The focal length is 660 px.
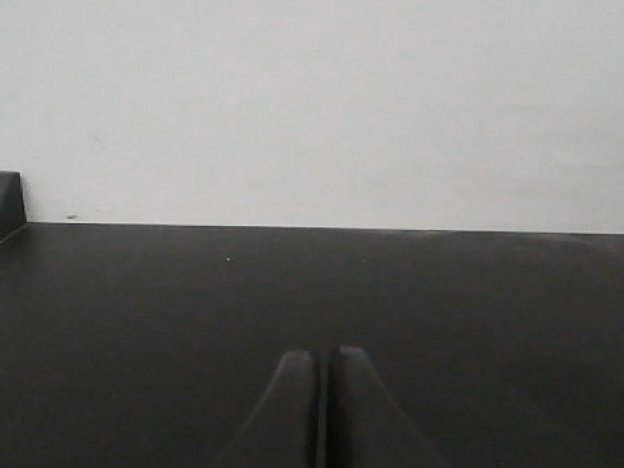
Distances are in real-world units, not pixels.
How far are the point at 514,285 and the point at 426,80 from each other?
0.281 metres

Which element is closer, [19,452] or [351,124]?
[19,452]

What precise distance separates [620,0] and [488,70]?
168 mm

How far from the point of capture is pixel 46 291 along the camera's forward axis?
2.175 ft

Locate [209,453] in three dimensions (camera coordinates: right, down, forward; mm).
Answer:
(-64, 139, 421)

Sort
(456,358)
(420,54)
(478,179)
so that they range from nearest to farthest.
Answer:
(456,358), (420,54), (478,179)

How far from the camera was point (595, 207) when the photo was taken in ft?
2.848

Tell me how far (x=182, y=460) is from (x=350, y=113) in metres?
0.522

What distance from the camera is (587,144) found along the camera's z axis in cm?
83.9

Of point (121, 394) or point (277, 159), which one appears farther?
point (277, 159)

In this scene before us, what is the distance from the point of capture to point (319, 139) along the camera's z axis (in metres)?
0.838

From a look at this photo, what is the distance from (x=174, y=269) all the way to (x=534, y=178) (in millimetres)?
472

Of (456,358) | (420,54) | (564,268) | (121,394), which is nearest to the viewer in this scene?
(121,394)

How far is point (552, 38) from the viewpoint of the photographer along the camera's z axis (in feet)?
2.603

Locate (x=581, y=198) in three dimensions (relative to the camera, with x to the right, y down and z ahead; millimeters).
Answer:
(355, -47, 864)

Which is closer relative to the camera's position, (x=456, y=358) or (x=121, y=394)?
(x=121, y=394)

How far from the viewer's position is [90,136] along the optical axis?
84.2cm

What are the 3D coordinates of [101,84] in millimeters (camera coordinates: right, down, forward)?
(-257, -184, 820)

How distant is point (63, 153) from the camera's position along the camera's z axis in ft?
2.792

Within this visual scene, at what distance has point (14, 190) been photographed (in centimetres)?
84.4

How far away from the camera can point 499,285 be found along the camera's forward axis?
2.273ft

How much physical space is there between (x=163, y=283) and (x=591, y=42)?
0.575m

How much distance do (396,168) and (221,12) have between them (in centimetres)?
28.7
